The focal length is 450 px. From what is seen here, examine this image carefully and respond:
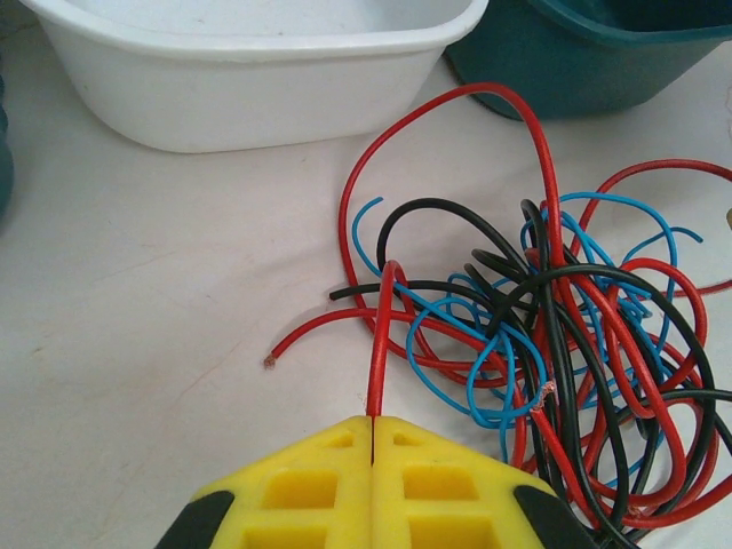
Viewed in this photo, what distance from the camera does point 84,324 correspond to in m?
0.143

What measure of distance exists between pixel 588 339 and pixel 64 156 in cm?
19.0

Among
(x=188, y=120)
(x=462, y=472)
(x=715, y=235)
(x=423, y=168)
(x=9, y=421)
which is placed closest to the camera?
(x=462, y=472)

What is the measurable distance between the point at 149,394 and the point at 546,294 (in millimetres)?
125

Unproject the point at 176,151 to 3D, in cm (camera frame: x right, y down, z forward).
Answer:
(-7.2, -4.6, 17.0)

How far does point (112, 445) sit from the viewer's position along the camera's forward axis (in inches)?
5.18

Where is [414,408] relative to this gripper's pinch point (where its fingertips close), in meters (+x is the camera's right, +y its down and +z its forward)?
(0.016, 0.013, 0.067)

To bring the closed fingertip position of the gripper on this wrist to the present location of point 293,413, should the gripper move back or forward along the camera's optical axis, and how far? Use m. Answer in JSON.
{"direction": "forward", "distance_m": 0.056}

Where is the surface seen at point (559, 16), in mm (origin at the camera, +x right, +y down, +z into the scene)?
(75, -99, 172)

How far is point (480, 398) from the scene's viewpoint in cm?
16.8

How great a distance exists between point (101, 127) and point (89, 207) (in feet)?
0.117

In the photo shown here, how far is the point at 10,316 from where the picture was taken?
0.453 ft

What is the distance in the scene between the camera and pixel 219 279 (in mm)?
160

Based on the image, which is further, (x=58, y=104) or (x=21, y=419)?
(x=58, y=104)

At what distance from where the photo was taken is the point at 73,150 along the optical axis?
0.165 m

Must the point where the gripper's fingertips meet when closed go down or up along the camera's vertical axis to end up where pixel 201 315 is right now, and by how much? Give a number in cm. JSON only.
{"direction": "up", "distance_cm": 2.1}

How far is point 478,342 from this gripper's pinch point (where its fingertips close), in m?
0.065

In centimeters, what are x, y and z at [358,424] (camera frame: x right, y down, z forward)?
(-0.2, 2.9, 8.6)

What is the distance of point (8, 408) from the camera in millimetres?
129

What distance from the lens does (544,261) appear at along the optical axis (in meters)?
0.134

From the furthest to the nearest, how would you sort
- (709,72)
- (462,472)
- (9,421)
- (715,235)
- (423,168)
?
(709,72)
(715,235)
(423,168)
(9,421)
(462,472)

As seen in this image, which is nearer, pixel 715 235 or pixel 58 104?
pixel 58 104

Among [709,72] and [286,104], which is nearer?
[286,104]

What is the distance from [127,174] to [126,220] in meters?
0.020

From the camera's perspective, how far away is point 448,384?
0.549ft

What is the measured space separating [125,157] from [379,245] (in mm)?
102

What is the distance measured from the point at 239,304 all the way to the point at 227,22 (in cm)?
13.8
